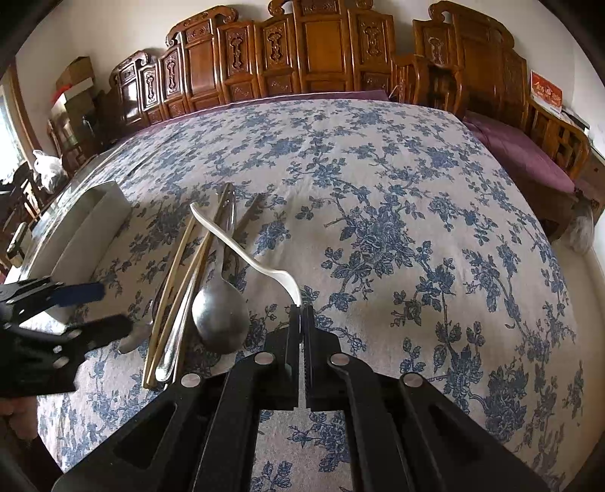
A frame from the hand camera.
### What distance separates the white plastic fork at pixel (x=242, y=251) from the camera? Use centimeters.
About 18.0 centimeters from the camera.

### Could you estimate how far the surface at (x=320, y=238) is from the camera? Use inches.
Depth: 7.7 inches.

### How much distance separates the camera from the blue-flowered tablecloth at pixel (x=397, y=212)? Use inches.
That's 8.1 inches.

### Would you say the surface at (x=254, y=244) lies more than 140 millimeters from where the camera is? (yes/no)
yes

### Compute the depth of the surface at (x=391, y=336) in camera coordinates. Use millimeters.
Close to 136 millimeters.

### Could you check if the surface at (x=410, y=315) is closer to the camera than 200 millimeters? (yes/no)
yes

